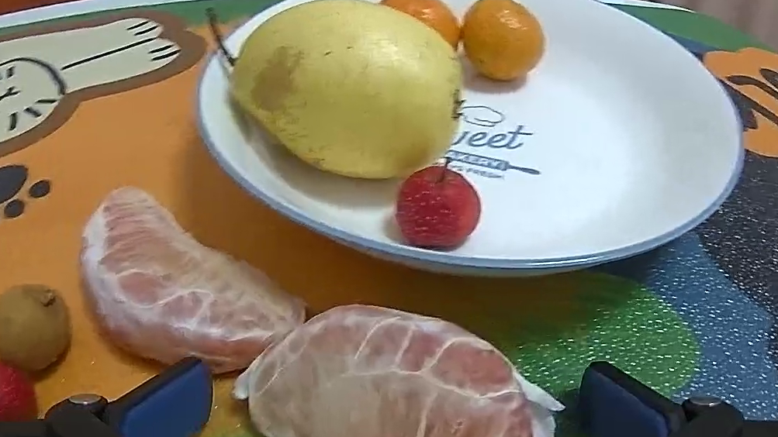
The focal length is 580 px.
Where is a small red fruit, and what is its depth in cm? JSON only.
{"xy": [438, 205], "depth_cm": 17.3}
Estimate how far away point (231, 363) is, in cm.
15.0
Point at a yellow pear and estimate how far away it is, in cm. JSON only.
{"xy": [352, 83], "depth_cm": 16.9}
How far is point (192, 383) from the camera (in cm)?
11.7
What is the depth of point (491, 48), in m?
0.246
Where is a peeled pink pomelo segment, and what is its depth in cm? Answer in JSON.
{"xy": [167, 296], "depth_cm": 15.0}
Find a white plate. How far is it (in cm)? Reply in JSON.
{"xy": [602, 156], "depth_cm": 22.3}
